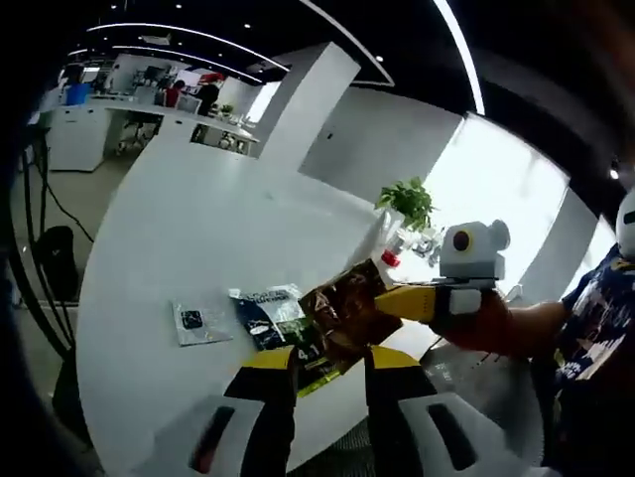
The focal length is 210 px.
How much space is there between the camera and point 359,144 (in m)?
2.848

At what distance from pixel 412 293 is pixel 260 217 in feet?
1.398

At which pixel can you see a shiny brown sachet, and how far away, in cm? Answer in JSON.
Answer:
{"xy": [342, 303], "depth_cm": 14.4}

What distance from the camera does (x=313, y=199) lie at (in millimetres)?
883

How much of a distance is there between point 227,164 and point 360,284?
0.791m

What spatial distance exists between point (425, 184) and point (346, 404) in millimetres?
2753

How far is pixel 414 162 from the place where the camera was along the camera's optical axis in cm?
240.9

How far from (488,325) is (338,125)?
11.819 feet

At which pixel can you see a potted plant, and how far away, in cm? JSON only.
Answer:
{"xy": [408, 204], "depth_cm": 117.1}

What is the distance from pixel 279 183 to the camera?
833 mm

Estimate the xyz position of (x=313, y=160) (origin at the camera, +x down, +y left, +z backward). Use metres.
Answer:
(-1.547, 0.250, -3.351)

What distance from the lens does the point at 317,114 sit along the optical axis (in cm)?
241.8

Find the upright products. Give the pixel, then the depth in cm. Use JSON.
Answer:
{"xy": [397, 248], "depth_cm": 29.2}

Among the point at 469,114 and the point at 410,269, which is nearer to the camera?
the point at 410,269

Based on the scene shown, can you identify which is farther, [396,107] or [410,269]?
[396,107]

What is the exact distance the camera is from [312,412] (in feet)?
0.563

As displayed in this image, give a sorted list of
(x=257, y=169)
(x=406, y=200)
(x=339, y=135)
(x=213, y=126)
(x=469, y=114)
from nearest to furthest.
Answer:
(x=257, y=169), (x=406, y=200), (x=213, y=126), (x=469, y=114), (x=339, y=135)

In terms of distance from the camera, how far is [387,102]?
8.376 feet

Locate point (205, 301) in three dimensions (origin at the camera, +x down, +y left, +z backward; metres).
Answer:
(0.062, 0.149, -0.221)

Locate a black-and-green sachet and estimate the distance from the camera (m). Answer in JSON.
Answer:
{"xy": [309, 352], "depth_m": 0.239}

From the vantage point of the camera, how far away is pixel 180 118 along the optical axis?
53.75 inches

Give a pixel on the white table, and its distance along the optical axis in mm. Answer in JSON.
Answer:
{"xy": [198, 229], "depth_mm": 322}

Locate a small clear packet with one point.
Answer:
(195, 321)
